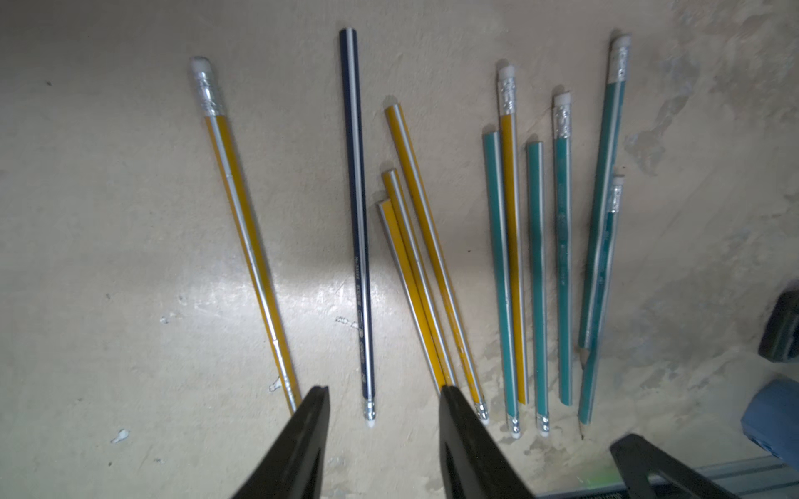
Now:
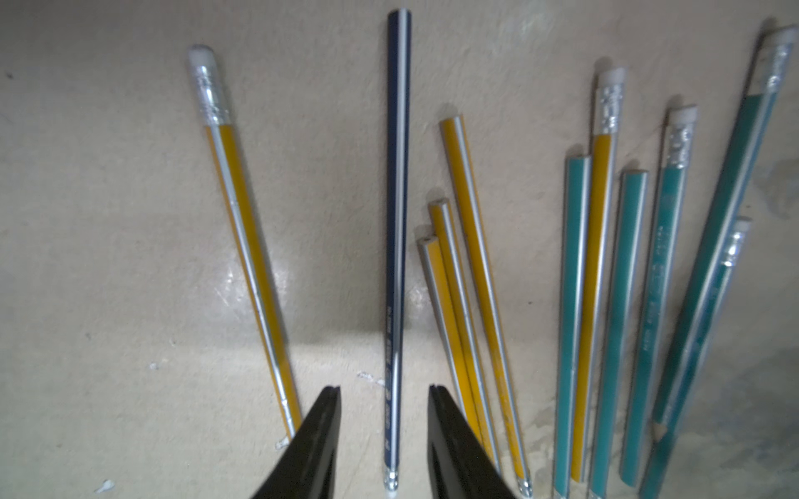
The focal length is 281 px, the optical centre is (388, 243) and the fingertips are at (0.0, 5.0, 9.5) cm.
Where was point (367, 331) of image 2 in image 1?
[340, 281]
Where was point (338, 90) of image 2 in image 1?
[305, 88]
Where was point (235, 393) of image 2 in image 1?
[233, 341]
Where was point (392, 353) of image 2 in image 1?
[362, 299]
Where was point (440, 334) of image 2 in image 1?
[399, 280]
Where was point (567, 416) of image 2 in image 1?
[508, 345]
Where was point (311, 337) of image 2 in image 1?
[295, 289]
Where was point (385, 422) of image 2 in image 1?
[360, 358]
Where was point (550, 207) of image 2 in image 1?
[475, 173]
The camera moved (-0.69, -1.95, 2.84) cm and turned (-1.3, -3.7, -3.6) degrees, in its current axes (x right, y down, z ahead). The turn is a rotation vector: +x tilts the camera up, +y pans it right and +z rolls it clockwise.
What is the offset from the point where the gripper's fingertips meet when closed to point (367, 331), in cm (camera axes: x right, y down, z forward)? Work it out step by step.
Match in image 1: (340, 281)
Lens distortion: small
Corrected for the turn = (340, 281) rotated by (1.3, 3.7, 3.6) degrees = (357, 272)
Shift in y = 272 - 331 = -59 px
Pixels from centre = 272 - 243 = 29 px
Depth = (focal length × move down - pixels from centre × move ahead) / shift = (281 × (-1.95) - 29 × 2.84) / (-59) = (-547.95 - 82.36) / (-59) = -630.31 / (-59) = 10.7 cm
Right of the camera ≈ -0.8 cm
Down from the camera ≈ 3.1 cm
Offset = (right, down, depth) - fingertips = (-0.8, 3.1, 10.7) - (0.0, 5.0, 9.5) = (-0.8, -1.9, 1.2) cm
If I closed now, would that point be between the fingertips? no
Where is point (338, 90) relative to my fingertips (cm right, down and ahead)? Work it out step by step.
Match in image 1: (305, 88)
Lens distortion: small, but non-square pixels can throw off triangulation
Depth by eye ≈ 8.3 cm
Right of the camera ≈ -1.5 cm
Down from the camera ≈ -4.3 cm
Offset = (right, down, depth) - fingertips = (-1.5, -4.3, 8.3) - (0.0, 5.0, 9.5) = (-1.5, -9.3, -1.2) cm
If I closed now, would that point be between the fingertips? no
